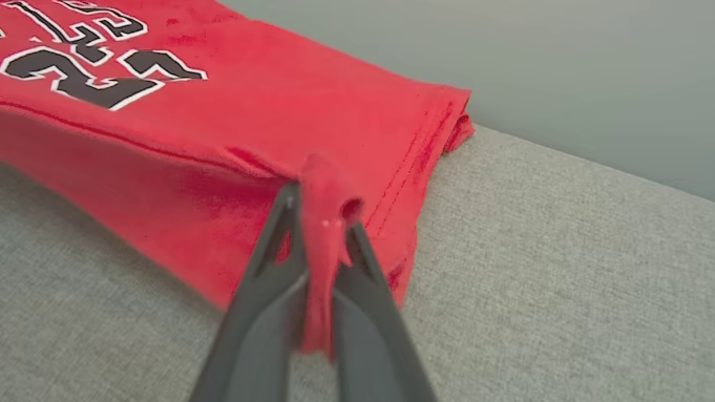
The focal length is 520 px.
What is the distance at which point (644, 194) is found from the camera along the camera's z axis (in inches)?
11.33

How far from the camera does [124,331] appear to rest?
19.8cm

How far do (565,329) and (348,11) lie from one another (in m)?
0.367

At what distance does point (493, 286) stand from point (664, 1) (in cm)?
26.3

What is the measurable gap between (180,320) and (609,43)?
367 millimetres

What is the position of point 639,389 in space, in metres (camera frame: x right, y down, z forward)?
(0.105, 0.070, 0.213)

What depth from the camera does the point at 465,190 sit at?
0.269 metres

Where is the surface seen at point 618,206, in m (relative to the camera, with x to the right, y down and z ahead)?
(0.130, 0.002, 0.278)

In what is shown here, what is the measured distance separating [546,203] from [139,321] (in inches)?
7.82

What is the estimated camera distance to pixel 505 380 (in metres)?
0.208

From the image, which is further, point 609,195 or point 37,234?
point 609,195

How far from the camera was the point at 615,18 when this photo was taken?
0.386m

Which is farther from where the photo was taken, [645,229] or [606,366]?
[645,229]

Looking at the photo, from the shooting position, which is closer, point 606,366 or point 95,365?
point 95,365

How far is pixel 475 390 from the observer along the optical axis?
0.669ft

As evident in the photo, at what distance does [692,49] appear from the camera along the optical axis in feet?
1.245

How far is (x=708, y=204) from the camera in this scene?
290 millimetres
